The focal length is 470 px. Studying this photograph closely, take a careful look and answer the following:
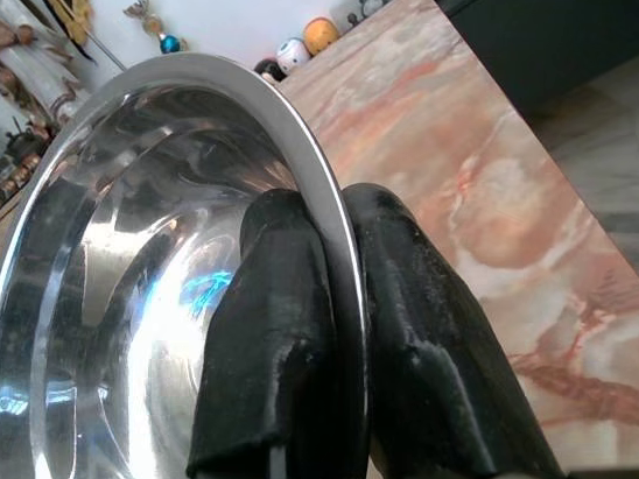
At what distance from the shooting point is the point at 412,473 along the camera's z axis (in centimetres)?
6.6

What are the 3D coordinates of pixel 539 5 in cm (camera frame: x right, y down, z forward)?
(45.1, -48.2, 96.2)

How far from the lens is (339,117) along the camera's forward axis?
598mm

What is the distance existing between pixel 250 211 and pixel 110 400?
0.112 meters

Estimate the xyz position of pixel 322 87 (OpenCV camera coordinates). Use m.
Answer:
(0.003, -0.247, 0.756)

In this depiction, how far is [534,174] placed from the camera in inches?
11.25

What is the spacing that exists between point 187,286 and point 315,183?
95 millimetres

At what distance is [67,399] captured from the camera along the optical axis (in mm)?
156

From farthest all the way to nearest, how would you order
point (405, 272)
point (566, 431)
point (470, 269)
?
point (470, 269) > point (566, 431) > point (405, 272)

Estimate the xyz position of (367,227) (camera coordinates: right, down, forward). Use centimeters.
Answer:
(0.7, -0.2, 7.2)

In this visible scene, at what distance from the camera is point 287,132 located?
7.9 centimetres

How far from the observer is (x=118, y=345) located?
16.1 cm

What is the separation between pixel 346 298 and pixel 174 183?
101 mm

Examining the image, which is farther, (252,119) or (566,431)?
(566,431)

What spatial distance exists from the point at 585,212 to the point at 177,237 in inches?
7.99

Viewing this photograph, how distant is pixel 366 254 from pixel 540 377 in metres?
0.166

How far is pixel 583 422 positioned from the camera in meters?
0.178

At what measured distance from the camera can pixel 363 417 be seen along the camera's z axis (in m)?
0.064

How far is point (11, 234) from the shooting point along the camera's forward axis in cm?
14.6

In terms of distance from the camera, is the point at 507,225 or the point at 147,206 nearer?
the point at 147,206

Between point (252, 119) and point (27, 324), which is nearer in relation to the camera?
point (252, 119)

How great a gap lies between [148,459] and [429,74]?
464 mm

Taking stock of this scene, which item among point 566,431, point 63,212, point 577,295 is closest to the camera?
point 63,212
